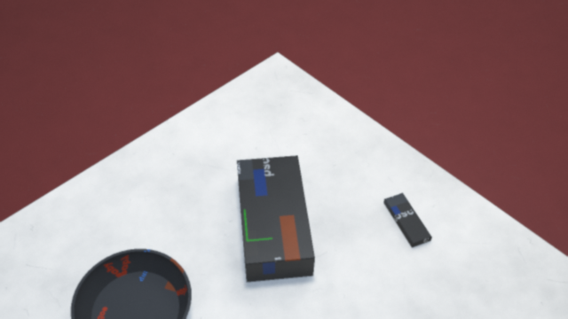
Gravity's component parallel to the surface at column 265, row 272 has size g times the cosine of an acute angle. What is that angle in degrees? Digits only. 0
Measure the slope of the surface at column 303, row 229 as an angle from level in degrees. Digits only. 0
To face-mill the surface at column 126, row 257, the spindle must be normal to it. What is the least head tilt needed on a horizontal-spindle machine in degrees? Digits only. 24
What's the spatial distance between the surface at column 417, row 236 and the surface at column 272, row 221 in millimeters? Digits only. 144
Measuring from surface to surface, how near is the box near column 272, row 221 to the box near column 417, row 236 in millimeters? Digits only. 84
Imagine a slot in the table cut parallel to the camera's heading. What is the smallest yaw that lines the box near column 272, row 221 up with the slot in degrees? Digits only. 7
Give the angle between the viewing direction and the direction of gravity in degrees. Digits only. 40
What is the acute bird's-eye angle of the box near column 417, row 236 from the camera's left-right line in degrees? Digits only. 68
